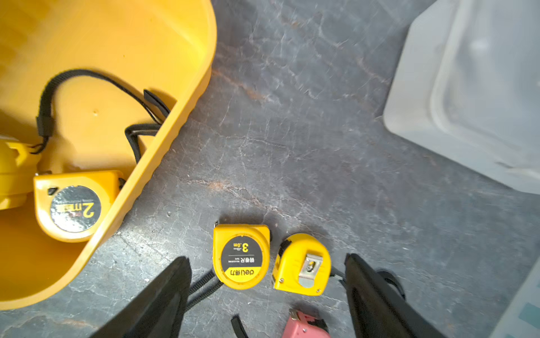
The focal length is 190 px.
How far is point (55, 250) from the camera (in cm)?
16.0
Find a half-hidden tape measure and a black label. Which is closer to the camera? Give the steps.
Half-hidden tape measure: at (302, 268), depth ≈ 19.6 cm
Black label: at (76, 204), depth ≈ 15.7 cm
Depths: 15.7 < 19.6
Closer: black label
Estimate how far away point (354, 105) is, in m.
0.229
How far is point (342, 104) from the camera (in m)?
0.227
